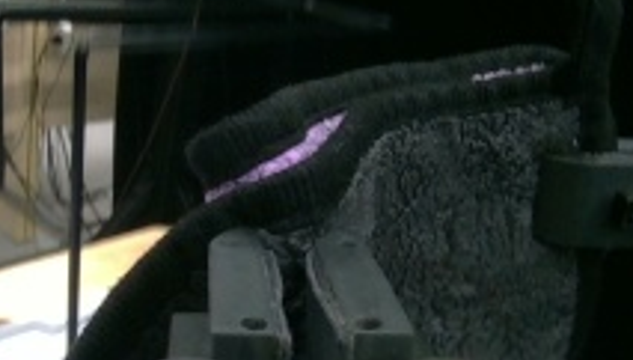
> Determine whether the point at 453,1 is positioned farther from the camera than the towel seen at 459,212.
Yes.
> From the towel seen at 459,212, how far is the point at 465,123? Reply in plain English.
Around 2.1 centimeters, point to point.
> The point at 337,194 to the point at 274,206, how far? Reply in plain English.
Around 1.4 centimeters, point to point.
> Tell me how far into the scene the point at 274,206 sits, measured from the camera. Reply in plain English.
Close to 11.2 centimeters.
